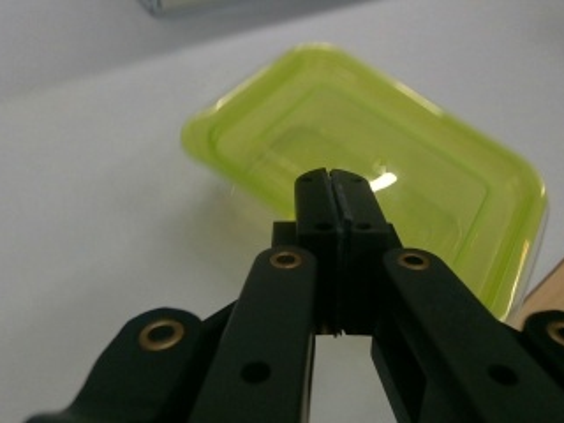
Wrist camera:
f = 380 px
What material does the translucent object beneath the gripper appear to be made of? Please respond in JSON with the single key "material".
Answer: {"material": "plastic"}
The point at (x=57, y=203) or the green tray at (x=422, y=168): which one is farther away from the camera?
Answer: The green tray at (x=422, y=168).
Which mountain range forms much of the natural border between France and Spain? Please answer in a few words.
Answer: The Pyrenees
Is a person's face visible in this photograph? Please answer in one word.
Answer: No
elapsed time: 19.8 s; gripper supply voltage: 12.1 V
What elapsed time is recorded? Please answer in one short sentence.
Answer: The recorded elapsed time is 19.8 s.
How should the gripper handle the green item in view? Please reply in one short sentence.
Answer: It should grasp the item gently by its rim to avoid bending or cracking it.
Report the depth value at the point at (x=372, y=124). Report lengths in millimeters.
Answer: 245 mm.
